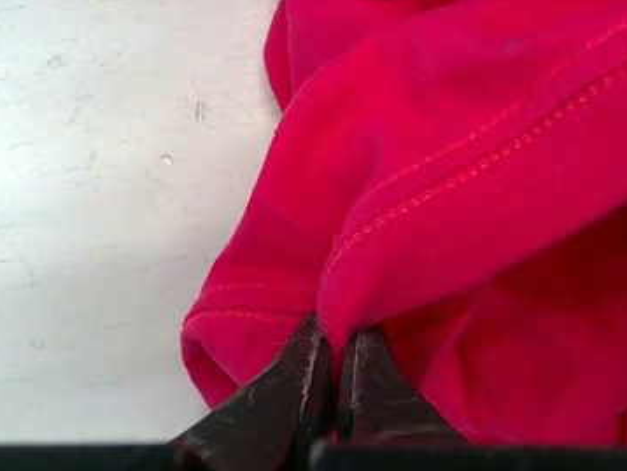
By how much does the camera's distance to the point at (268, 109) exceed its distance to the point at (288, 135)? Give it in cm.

roughly 8.3 cm

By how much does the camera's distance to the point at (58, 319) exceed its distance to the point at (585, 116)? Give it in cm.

roughly 13.8 cm

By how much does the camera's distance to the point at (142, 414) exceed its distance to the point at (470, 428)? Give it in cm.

roughly 5.4 cm

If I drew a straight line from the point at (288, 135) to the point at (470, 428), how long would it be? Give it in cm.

roughly 10.2 cm

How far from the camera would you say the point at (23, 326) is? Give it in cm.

roughly 24.6 cm

